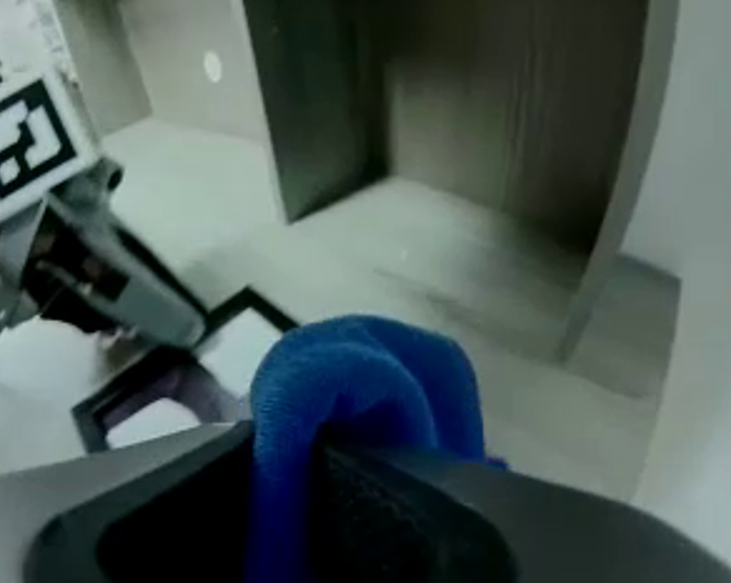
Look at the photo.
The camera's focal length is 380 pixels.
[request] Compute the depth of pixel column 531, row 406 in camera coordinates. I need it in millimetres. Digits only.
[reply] 220
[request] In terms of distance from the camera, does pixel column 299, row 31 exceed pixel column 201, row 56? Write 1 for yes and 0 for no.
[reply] 0
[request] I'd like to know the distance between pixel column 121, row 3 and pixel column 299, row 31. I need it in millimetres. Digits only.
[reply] 600
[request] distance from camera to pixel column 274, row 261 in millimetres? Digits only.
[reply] 317
